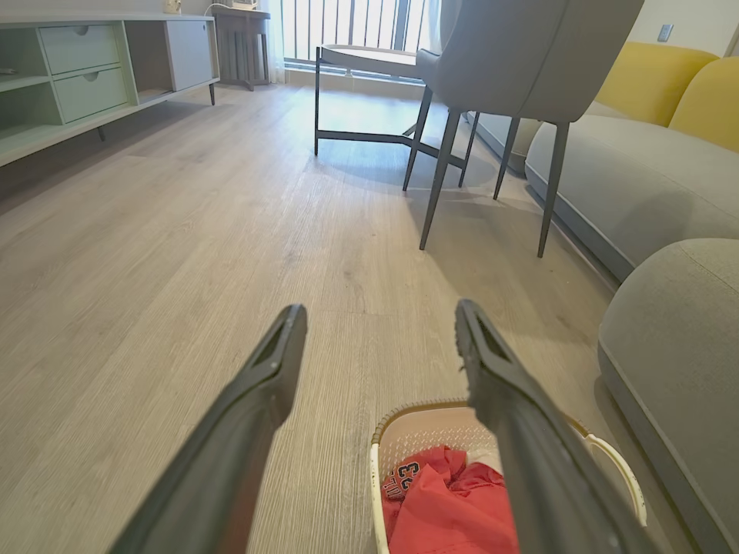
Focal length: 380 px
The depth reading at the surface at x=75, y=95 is one hundred thirty centimetres.
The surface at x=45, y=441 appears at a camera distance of sixty centimetres.
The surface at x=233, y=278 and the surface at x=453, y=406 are sixty-seven centimetres apart.
